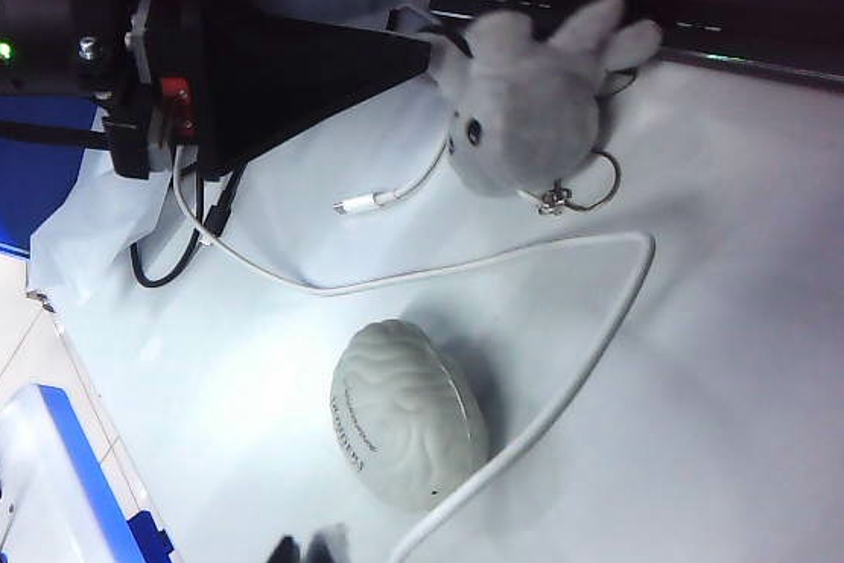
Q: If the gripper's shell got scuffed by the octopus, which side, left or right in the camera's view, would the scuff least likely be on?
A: left
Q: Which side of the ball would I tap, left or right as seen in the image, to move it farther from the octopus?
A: right
